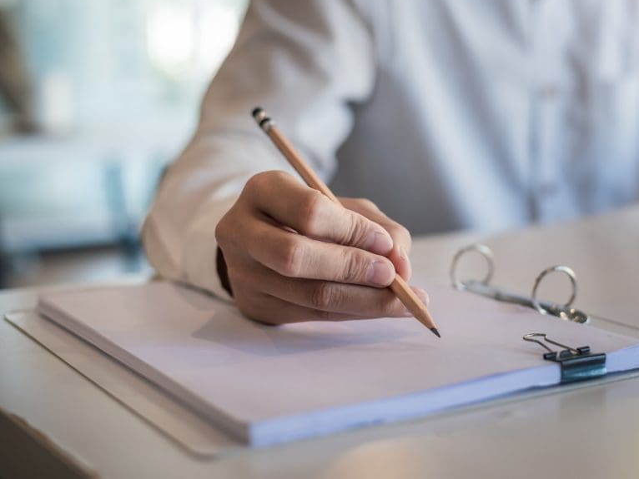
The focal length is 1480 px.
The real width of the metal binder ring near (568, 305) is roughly 3.4 cm.
